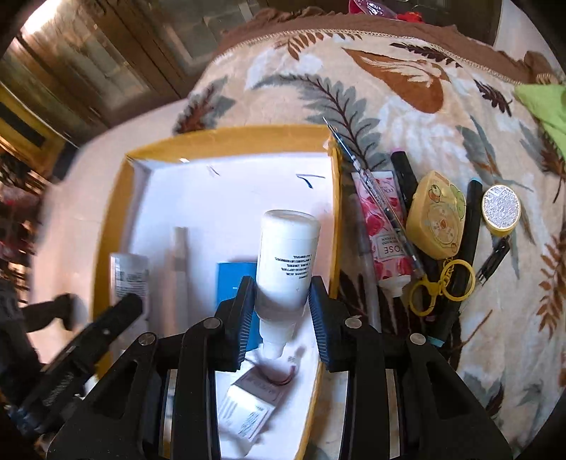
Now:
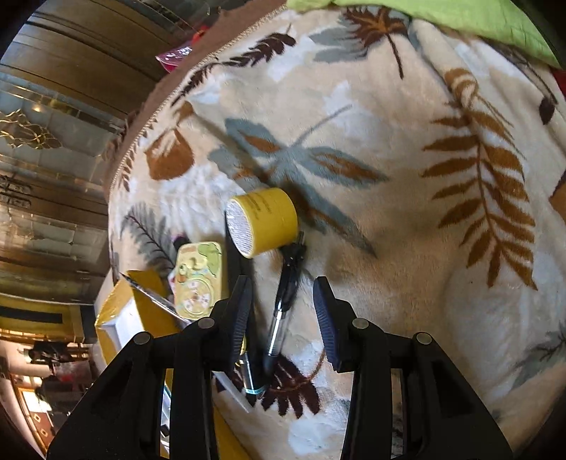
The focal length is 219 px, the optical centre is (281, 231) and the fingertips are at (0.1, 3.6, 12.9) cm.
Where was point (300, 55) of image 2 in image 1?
[513, 128]
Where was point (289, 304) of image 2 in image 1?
[487, 275]
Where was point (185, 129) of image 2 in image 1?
[447, 88]
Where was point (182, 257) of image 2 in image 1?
[435, 179]
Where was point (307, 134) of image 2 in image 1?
[514, 183]
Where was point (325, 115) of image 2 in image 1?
[522, 183]
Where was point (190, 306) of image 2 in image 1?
[437, 230]
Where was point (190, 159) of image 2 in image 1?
[434, 108]
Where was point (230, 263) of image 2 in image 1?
[471, 220]
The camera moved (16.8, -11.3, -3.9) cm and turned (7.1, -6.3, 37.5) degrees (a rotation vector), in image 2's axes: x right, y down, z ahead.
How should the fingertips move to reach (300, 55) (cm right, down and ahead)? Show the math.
Same point in image 1: (513, 128)
Lens distortion: too large to triangulate
Estimated depth ≈ 17.5 cm
Right of the camera ≈ 2.1 cm
Down from the camera ≈ -18.6 cm
Offset = (right, down, depth) - fingertips = (2.1, -18.6, 17.5) - (0.1, 3.6, 12.9) = (2.0, -22.2, 4.6) cm
Between the fingers? no
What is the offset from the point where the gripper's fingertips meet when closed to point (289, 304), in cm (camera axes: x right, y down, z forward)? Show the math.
Same point in image 1: (487, 275)
Lens distortion: too large to triangulate
Estimated depth ≈ 13.5 cm
Right of the camera ≈ 0.5 cm
Down from the camera ≈ 4.7 cm
Offset = (right, down, depth) - fingertips = (0.5, 4.7, 13.5) - (0.1, 3.6, 12.9) = (0.4, 1.1, 0.6) cm
Between the fingers? maybe
